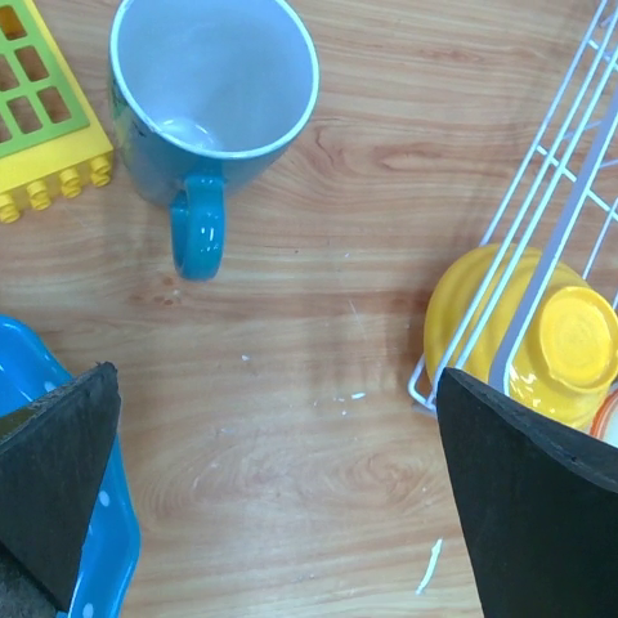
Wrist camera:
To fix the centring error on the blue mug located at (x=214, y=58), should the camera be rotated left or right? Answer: Left
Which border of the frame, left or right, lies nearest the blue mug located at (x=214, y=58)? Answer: Left
